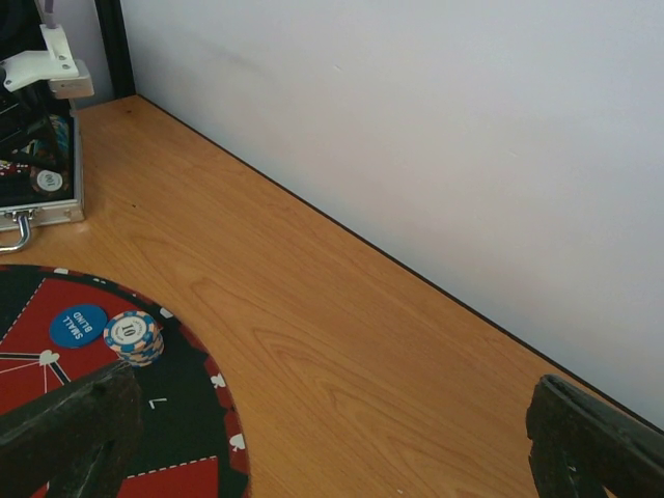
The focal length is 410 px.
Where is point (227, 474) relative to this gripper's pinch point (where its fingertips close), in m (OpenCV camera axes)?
(-0.084, 0.149, 0.226)

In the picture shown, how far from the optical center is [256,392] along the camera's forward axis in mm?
376

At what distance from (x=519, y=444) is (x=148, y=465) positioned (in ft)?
1.080

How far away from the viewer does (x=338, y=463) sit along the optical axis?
344 mm

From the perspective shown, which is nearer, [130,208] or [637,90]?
[637,90]

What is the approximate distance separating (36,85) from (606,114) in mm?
565

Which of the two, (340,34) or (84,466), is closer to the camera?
(84,466)

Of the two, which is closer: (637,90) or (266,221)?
(637,90)

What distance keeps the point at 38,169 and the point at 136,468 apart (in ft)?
1.287

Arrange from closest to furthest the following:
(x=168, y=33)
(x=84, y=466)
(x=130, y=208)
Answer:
(x=84, y=466)
(x=130, y=208)
(x=168, y=33)

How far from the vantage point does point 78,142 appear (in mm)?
549

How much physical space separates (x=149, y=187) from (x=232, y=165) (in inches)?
4.99

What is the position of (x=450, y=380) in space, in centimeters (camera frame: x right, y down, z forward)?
(12.3, 13.8, 41.9)

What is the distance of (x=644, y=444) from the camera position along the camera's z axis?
6.1 centimetres

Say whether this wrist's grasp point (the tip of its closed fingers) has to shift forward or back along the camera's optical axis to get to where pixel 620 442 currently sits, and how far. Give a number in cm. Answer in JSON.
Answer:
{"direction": "back", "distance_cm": 3.1}

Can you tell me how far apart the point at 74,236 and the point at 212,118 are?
0.287m

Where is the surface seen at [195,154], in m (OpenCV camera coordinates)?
(-0.211, -0.144, 0.627)

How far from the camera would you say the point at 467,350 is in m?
0.449

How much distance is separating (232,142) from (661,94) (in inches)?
21.16

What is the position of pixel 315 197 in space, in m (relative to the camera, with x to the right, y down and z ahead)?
(-0.023, -0.072, 0.591)

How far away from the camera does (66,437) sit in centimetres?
7.1

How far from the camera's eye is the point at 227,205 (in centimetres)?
55.5

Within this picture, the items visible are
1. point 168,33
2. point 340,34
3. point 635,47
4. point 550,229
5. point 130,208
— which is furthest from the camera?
point 168,33

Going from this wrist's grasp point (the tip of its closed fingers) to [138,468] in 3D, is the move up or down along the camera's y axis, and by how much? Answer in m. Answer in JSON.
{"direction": "down", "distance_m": 0.141}

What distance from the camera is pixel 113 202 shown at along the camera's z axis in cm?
52.3

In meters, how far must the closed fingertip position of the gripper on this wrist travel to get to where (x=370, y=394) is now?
0.320

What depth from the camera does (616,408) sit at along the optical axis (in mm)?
425
